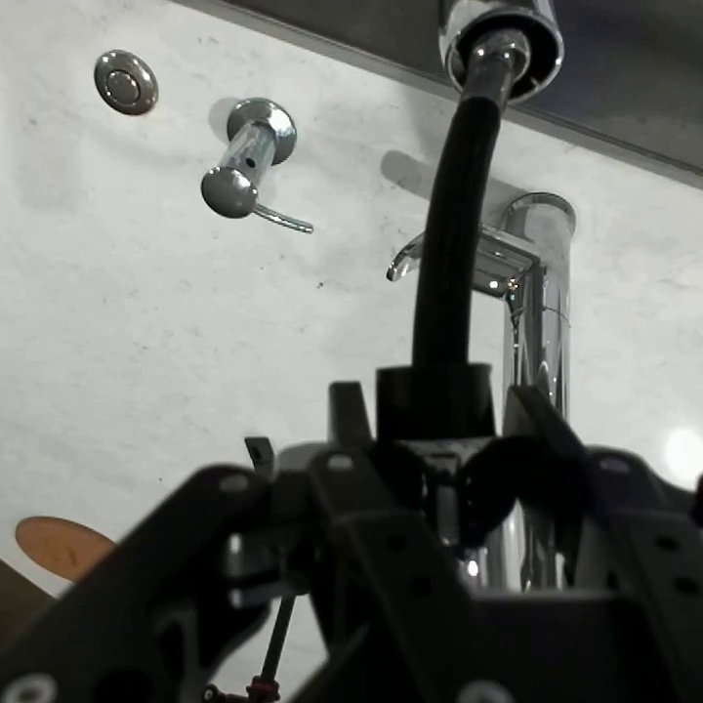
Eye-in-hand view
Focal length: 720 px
Depth to the black hose at x=450, y=240, please.
17.5 centimeters
What does the black hose at x=450, y=240 measure across?
1.3 centimeters
